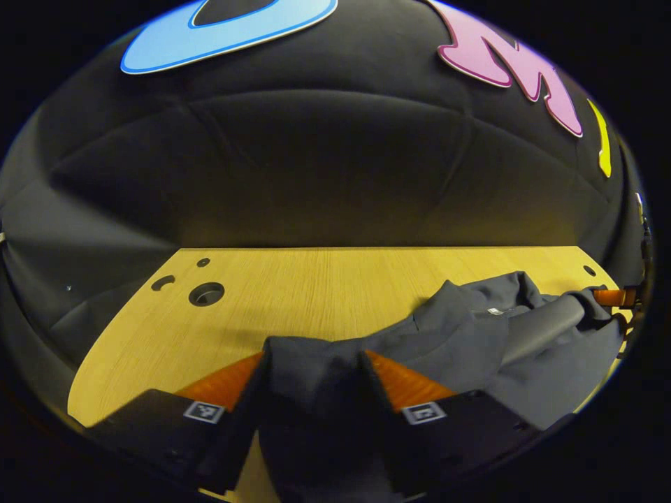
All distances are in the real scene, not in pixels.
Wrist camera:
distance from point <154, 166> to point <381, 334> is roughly 37 cm
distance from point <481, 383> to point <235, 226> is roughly 38 cm
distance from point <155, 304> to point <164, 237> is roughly 15 cm
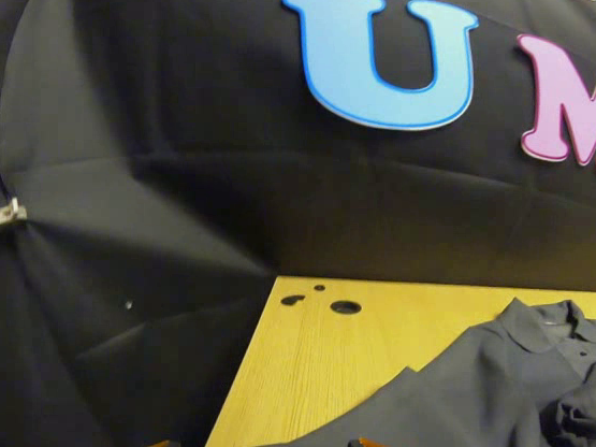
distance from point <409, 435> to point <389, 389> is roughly 7 cm
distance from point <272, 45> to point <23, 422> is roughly 77 cm
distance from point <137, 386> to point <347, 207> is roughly 52 cm
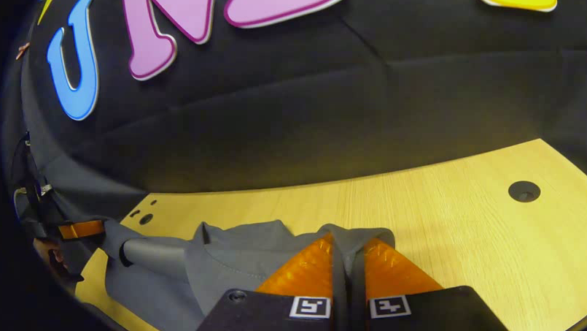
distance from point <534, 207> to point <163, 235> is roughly 68 cm
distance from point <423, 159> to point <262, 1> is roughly 36 cm
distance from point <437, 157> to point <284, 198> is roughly 29 cm
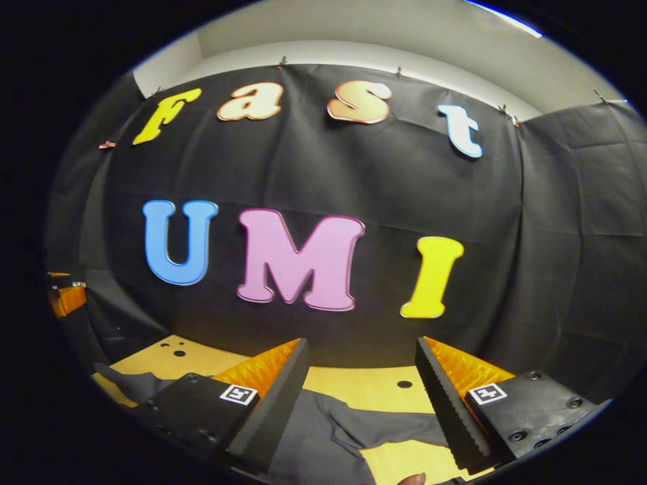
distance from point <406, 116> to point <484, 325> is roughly 96 cm
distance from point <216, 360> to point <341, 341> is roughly 50 cm
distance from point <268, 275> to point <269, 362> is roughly 52 cm
